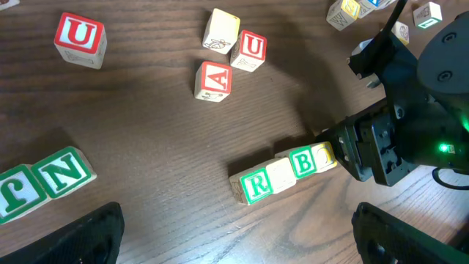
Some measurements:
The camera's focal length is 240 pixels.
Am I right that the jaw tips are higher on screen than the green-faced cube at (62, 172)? No.
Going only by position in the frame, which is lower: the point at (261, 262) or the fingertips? The point at (261, 262).
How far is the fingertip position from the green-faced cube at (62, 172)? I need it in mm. ~149 mm.
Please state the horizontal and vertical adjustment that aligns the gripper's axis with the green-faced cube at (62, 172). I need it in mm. Left: 127 mm and down: 31 mm.
